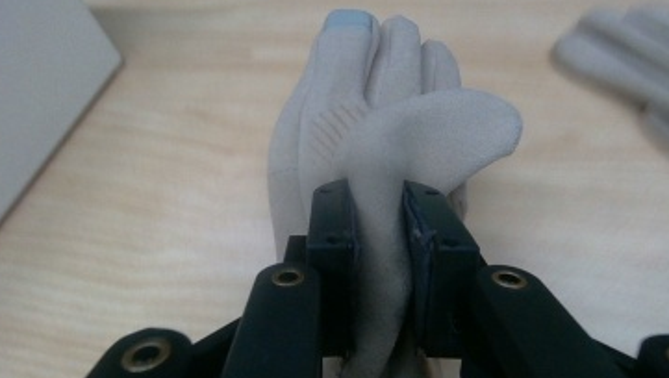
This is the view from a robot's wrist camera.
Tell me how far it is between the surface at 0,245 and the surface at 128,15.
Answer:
Around 21.4cm.
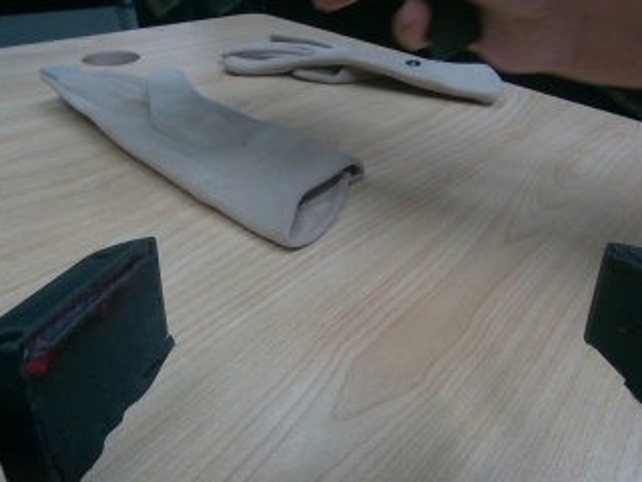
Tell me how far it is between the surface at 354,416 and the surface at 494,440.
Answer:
Around 4.4cm.
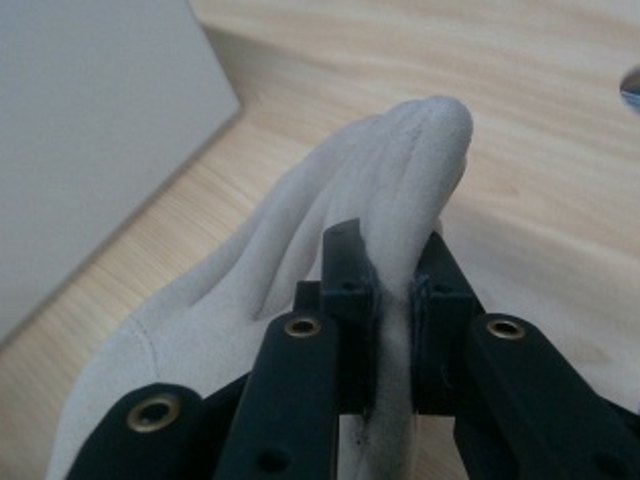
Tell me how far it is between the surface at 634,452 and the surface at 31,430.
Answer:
Around 26.3cm.
